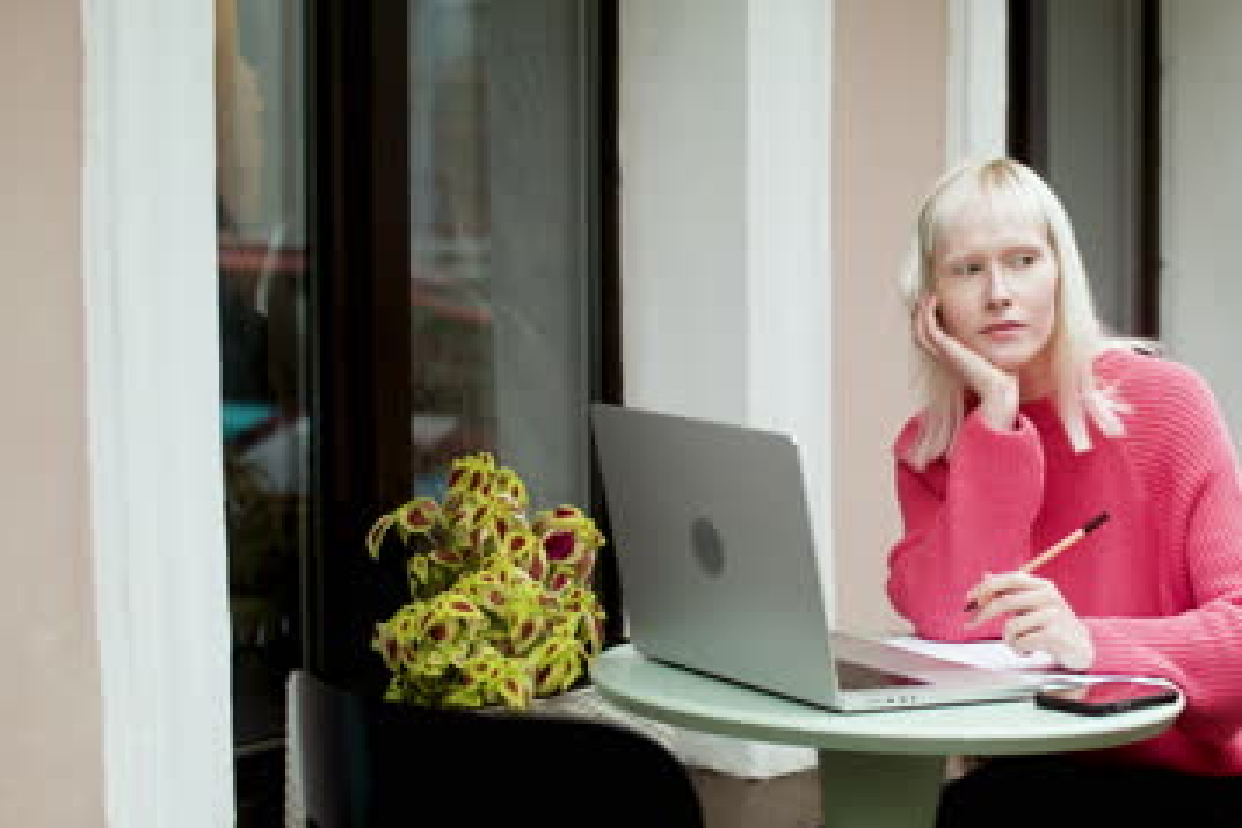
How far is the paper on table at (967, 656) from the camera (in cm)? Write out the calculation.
Edge pixels: (887, 644), (1046, 655)
Real size ≈ 20.5 cm
Size in pixels = √((1046 - 887)² + (655 - 644)²) = 159 px
Focal length ≈ 2120 px
Distance = focal length × real size / size in pixels = 2120 × 20.5 / 159 = 273.3 cm
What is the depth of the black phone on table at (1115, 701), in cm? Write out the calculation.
Edge pixels: (1035, 703), (1179, 693)
Real size ≈ 16.2 cm
Size in pixels = √((1179 - 1035)² + (703 - 693)²) = 144 px
Distance = focal length × real size / size in pixels = 2120 × 16.2 / 144 = 238.5 cm
